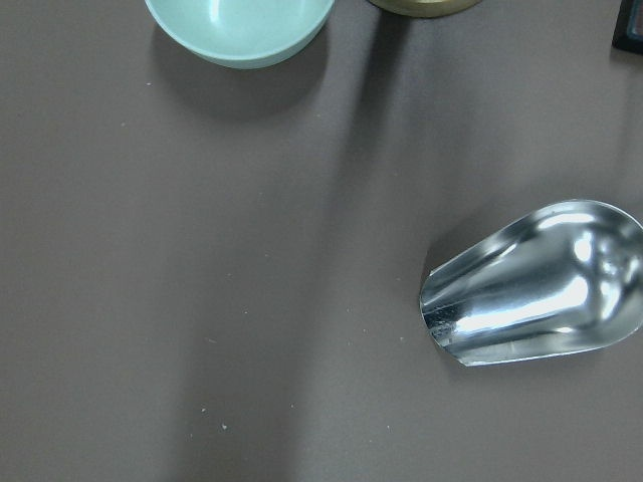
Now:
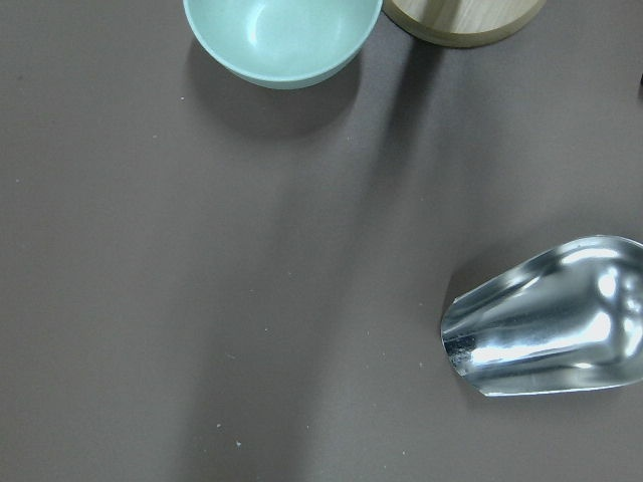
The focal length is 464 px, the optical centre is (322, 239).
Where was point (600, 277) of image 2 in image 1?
[575, 242]
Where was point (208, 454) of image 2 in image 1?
[195, 438]
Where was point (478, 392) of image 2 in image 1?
[459, 362]
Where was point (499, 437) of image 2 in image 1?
[483, 405]
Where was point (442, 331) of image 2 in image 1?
[421, 304]
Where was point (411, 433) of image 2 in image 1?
[395, 406]
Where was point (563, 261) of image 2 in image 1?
[539, 227]
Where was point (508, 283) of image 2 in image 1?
[486, 252]
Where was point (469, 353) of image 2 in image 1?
[449, 325]
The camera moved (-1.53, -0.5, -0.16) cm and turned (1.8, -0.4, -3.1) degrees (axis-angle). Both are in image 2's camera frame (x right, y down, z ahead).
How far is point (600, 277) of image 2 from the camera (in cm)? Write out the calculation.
In image 1: (575, 242)
Lens distortion: small
With the camera's turn undone = (575, 242) rotated by (-1.8, 0.4, 3.1) degrees = (579, 270)
Shift in x = 579 - 600 = -21 px
Pixels from centre = 579 - 322 = 257 px
Depth = (focal length · move right - pixels from centre · move ahead) / shift = (464 · (-1.53) - 257 · (-0.16)) / (-21) = (-709.92 - (-41.12)) / (-21) = -668.8 / (-21) = 31.8 cm
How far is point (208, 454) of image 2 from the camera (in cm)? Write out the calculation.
In image 1: (195, 438)
Lens distortion: small
With the camera's turn undone = (195, 438) rotated by (-1.8, 0.4, 3.1) degrees = (186, 448)
Shift in x = 186 - 208 = -22 px
Pixels from centre = 186 - 322 = -136 px
Depth = (focal length · move right - pixels from centre · move ahead) / shift = (464 · (-1.53) - (-136) · (-0.16)) / (-22) = (-709.92 - 21.76) / (-22) = -731.68 / (-22) = 33.3 cm
